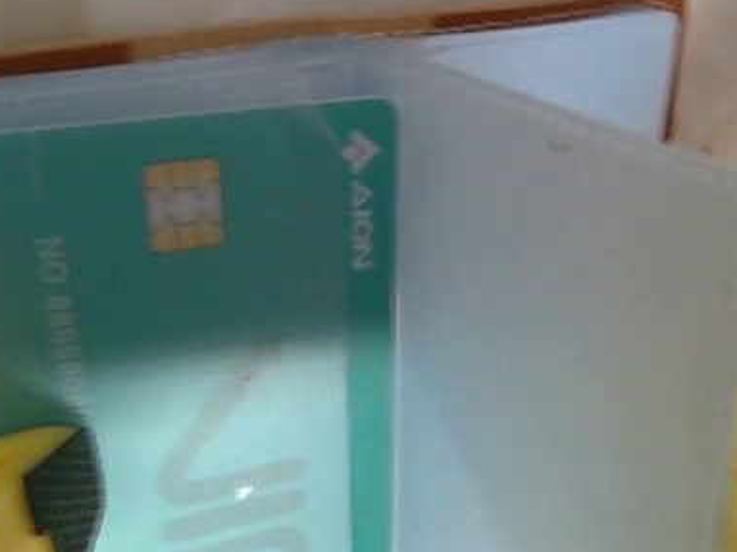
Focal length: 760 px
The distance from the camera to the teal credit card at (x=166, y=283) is 9 cm.
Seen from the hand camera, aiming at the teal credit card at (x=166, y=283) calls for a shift up.
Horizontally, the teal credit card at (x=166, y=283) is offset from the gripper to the left.
